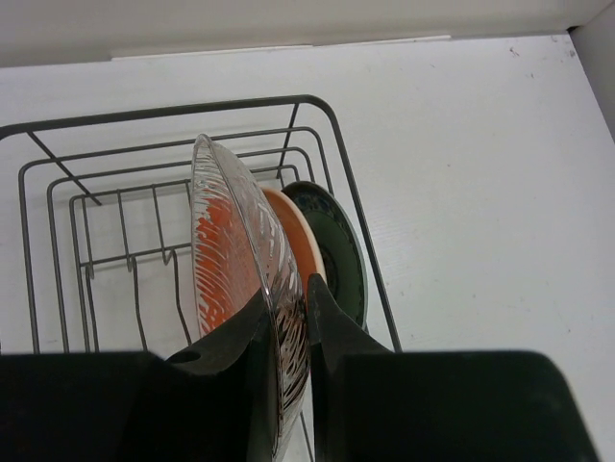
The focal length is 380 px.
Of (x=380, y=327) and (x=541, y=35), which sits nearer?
(x=380, y=327)

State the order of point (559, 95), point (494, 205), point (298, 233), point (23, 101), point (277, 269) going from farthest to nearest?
point (559, 95) → point (494, 205) → point (23, 101) → point (298, 233) → point (277, 269)

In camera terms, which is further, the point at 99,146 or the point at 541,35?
the point at 541,35

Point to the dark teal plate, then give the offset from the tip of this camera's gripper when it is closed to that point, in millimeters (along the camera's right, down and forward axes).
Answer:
(338,255), offset (26, -3, 128)

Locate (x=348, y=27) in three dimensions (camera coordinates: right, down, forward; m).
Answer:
(0.047, -0.248, 0.455)

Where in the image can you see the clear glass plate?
(231, 250)

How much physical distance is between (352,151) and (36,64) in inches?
13.40

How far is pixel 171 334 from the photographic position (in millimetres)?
344

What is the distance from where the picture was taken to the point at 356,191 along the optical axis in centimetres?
29.3

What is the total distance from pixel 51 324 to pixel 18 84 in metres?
0.238

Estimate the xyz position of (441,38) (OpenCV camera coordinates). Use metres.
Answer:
(0.174, -0.256, 0.495)

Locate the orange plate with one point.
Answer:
(296, 248)

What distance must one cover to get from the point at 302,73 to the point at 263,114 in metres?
0.072

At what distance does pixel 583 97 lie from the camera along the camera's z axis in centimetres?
52.3

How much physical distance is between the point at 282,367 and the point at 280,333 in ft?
0.035

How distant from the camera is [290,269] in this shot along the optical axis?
13.2 cm

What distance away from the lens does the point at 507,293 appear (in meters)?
0.425

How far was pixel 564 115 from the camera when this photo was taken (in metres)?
0.507

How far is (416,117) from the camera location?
1.498 feet

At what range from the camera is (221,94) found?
411 mm
